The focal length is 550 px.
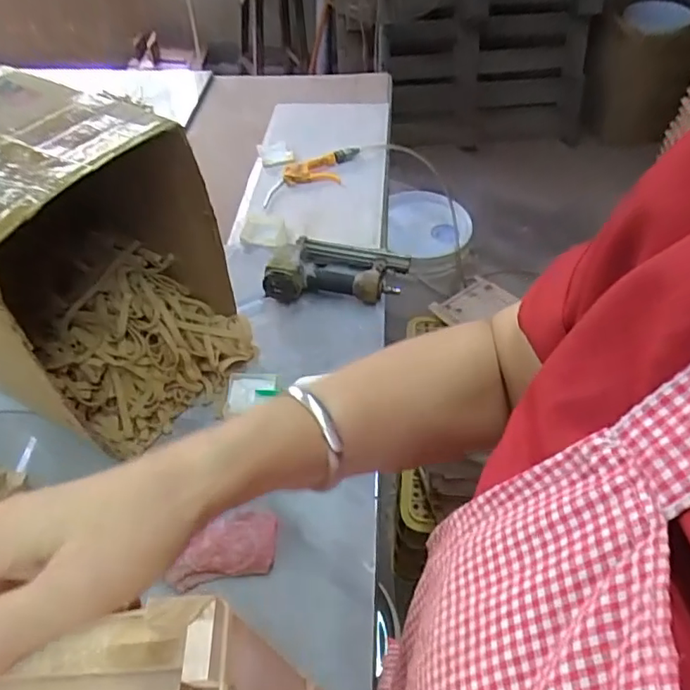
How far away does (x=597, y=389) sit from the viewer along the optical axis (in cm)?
19.4

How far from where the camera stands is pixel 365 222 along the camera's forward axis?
3.916ft

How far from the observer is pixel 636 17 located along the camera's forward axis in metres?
2.178

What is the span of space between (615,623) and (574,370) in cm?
8.8

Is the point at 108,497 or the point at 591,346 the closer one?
the point at 591,346

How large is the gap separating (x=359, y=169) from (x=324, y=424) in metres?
1.000

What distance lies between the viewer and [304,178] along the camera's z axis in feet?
3.854

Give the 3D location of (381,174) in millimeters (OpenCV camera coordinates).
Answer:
(80, -375, 1209)

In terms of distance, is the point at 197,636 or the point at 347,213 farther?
the point at 347,213

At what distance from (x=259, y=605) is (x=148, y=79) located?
1.773m

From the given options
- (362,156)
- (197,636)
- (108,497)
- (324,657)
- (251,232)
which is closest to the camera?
(197,636)

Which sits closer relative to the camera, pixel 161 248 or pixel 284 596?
pixel 284 596

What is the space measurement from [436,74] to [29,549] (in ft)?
8.838

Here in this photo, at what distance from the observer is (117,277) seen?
0.769 m

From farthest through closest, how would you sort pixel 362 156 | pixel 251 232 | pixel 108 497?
pixel 362 156
pixel 251 232
pixel 108 497

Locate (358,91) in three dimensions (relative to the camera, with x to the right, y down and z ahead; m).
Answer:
(0.034, -0.661, 1.430)

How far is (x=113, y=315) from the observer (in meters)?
0.775

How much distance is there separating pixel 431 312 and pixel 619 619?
127.0cm

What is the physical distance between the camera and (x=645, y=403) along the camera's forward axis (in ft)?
0.555

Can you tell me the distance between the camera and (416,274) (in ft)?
4.756

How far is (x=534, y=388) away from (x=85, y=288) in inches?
28.11

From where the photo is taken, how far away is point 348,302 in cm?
91.7

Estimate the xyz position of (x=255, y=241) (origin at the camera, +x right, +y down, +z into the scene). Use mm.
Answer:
(-172, -201, 1060)
